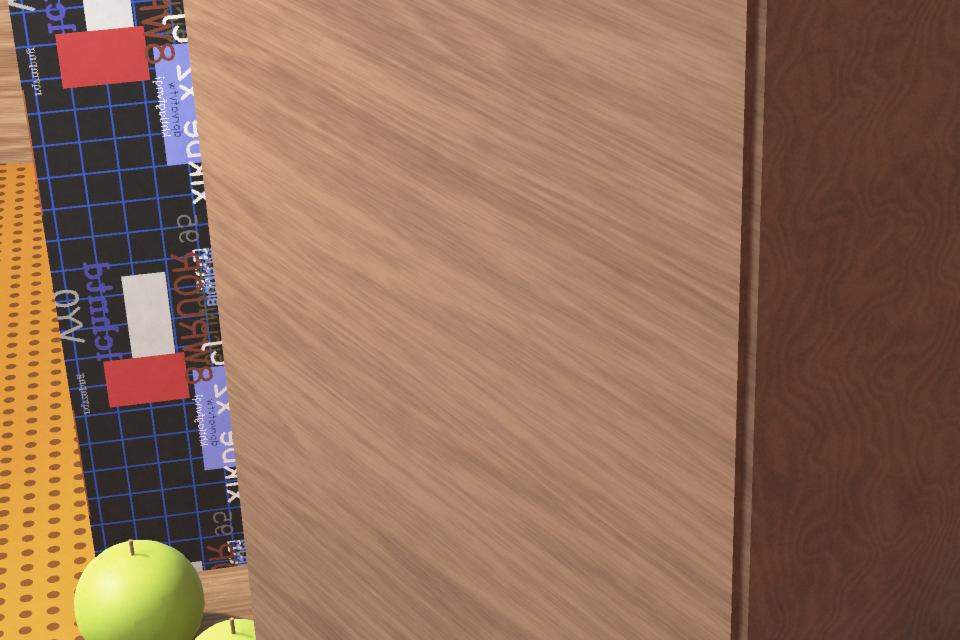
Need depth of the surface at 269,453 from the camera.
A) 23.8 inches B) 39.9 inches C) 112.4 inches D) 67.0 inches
B) 39.9 inches
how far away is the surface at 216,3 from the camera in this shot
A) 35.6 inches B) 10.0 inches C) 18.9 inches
A) 35.6 inches
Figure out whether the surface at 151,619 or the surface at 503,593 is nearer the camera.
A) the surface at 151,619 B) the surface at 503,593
B) the surface at 503,593
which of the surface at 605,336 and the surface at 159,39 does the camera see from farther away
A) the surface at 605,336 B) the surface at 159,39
B) the surface at 159,39
